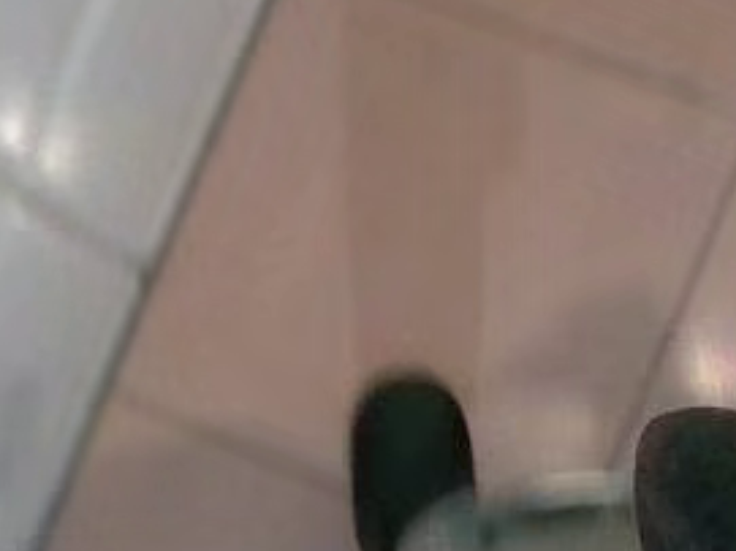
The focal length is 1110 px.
The camera sees the spot at pixel <683, 158> at a depth of 65.8 cm.
The estimated depth of the spot at pixel <210, 340> from the camera is 65.1 cm.
The z-distance from the camera to the spot at pixel <80, 441> is 64.5 cm.
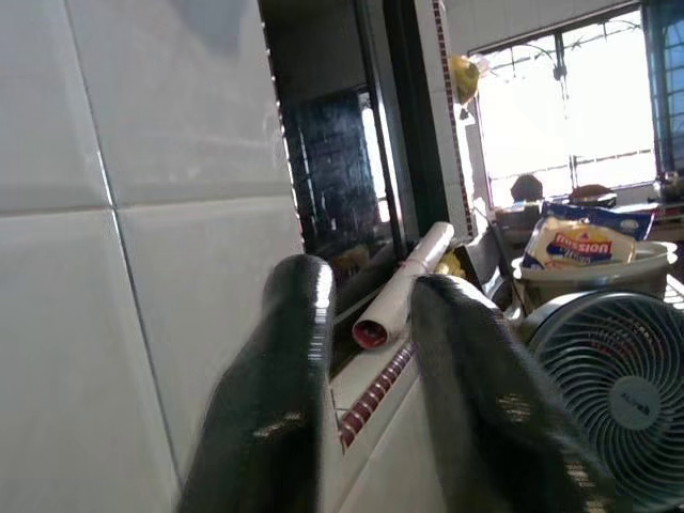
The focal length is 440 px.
The camera sees the spot at pixel <37, 65> at a depth of 17.2 cm.
The estimated depth of the spot at pixel <88, 199> from the camera is 18.4 cm.
The z-distance from the camera to the spot at pixel <144, 146> is 21.2 cm.
